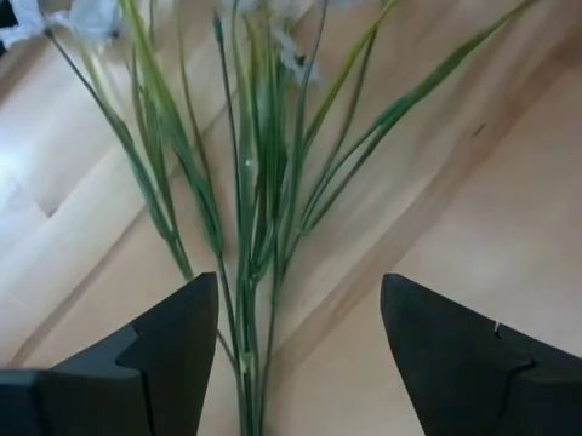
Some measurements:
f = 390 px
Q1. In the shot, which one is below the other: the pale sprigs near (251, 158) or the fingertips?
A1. the fingertips

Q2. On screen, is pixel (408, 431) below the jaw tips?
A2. yes

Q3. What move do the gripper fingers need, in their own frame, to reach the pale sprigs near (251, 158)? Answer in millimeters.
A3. 17 mm left, 20 mm up and 87 mm forward

